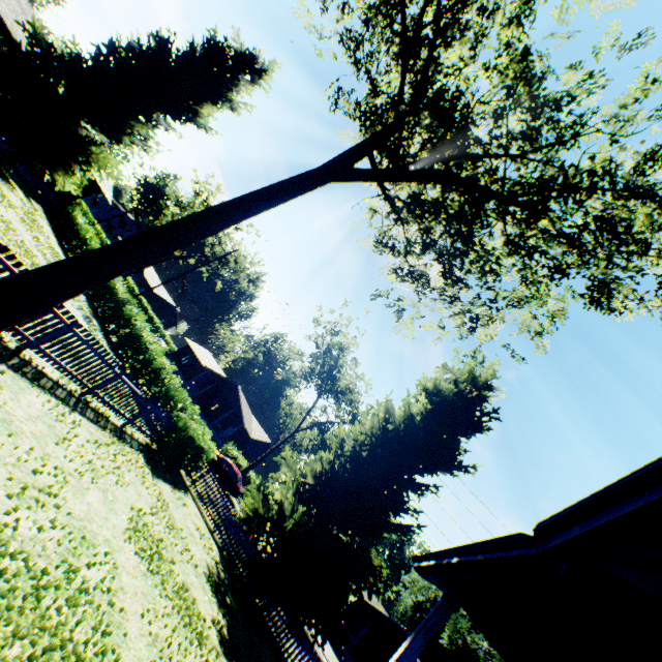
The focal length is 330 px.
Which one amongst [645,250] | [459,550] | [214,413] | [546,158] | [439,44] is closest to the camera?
[459,550]

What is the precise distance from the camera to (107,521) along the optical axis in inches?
277

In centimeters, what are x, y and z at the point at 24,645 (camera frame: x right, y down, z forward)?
(-344, 353, 371)

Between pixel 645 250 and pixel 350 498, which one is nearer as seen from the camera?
pixel 645 250

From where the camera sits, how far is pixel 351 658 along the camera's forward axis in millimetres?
32125

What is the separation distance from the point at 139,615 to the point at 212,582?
580 centimetres

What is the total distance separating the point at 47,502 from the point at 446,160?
34.6 ft

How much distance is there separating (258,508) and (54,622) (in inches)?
439

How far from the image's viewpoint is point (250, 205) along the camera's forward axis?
7.41 m

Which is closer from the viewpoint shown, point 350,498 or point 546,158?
point 546,158

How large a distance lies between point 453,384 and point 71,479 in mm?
16235

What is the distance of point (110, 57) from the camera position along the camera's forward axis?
2039 cm

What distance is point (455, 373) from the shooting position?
17688mm

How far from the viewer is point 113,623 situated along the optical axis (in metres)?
5.33

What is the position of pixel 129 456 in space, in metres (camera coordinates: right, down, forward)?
(-6.55, 4.09, 10.78)

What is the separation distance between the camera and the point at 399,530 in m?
14.4

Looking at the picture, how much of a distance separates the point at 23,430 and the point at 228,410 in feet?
147

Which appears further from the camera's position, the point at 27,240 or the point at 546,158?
the point at 27,240

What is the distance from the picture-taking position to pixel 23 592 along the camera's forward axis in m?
4.15

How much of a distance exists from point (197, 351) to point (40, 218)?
1342 inches

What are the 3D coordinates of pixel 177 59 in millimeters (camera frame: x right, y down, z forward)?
(-10934, -19329, 23562)

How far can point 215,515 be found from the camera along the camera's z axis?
1570 cm

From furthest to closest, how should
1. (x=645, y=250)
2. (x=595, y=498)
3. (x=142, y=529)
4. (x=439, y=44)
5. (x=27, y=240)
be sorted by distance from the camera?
(x=27, y=240) → (x=439, y=44) → (x=142, y=529) → (x=645, y=250) → (x=595, y=498)
